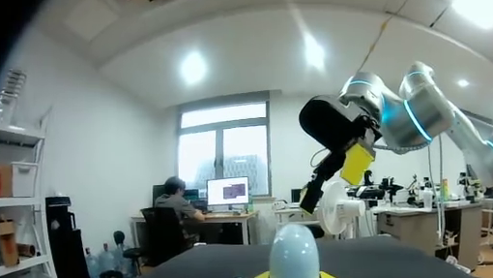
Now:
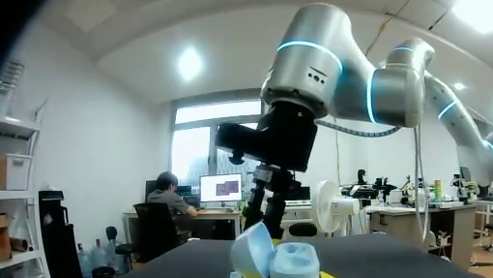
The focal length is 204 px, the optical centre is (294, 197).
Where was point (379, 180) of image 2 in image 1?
[385, 180]
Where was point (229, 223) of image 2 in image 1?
[236, 226]
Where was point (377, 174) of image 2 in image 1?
[383, 174]
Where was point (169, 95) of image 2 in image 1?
[173, 100]
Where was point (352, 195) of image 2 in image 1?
[358, 196]
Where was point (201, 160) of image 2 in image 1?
[208, 163]
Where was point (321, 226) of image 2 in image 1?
[327, 228]
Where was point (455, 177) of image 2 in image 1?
[462, 176]
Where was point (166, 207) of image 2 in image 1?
[173, 212]
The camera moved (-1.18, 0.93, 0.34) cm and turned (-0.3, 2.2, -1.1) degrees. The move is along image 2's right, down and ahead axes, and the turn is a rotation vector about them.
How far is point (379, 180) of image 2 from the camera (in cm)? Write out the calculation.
In image 1: (385, 180)
Lens distortion: too large to triangulate
Estimated depth ≈ 169.1 cm
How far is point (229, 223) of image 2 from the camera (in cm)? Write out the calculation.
In image 1: (236, 226)
Lens distortion: small
With the camera's turn undone = (236, 226) rotated by (0.3, -2.2, 1.1) degrees = (227, 224)
Shift in x = 227 − 229 = -2 px, too small to triangulate
Estimated depth ≈ 216.2 cm
